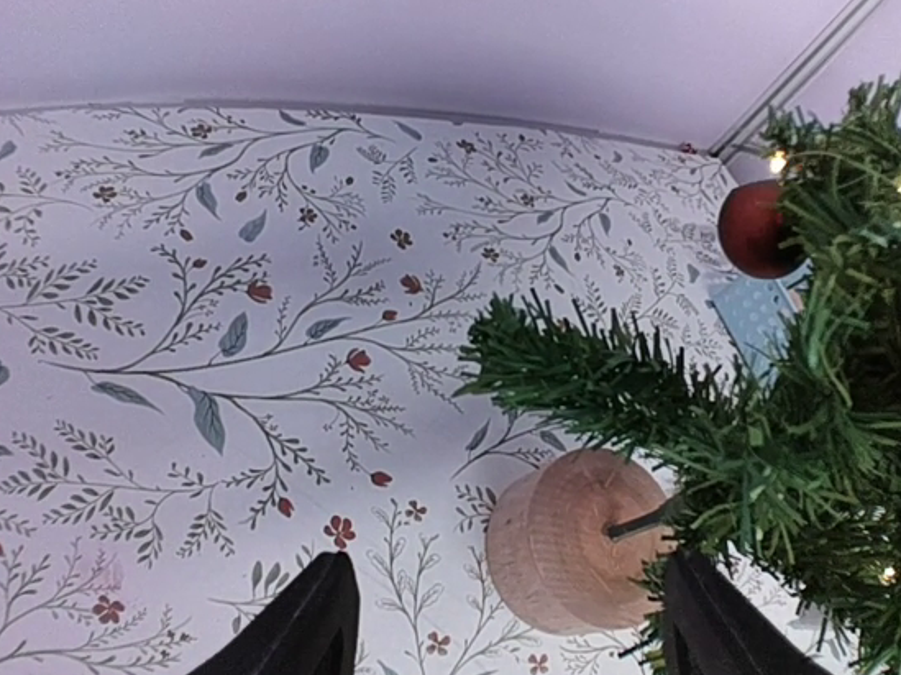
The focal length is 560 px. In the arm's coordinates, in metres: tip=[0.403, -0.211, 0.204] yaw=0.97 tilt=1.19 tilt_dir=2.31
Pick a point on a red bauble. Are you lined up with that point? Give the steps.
Red bauble: at (752, 227)
Where the gripper would land, going straight down: (310, 630)
Error right in the image: about 0.125 m
Error up in the image: about 0.155 m
Image right, in the arm's axes = (cos(yaw), sin(yaw)) = (cos(0.97), sin(0.97)) = (0.565, 0.825)
Image up, in the arm's axes = (-sin(yaw), cos(yaw)) = (-0.825, 0.565)
Move = error right * image right + error up * image up = 0.125 * (0.565, 0.825) + 0.155 * (-0.825, 0.565) = (-0.057, 0.191) m
New position = tip + move = (0.403, -0.211) + (-0.057, 0.191) = (0.346, -0.020) m
Length of the move = sqrt((-0.057)^2 + 0.191^2) = 0.199 m
Lined up (within 0.02 m)? 0.199 >= 0.02, so no
